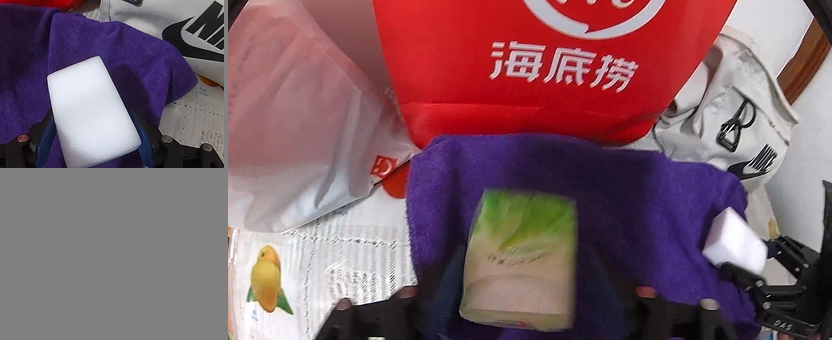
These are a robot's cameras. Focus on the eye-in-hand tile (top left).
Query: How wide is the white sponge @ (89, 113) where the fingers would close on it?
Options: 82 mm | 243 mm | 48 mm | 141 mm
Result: 48 mm
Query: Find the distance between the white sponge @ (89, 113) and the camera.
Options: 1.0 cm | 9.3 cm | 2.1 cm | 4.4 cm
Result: 9.3 cm
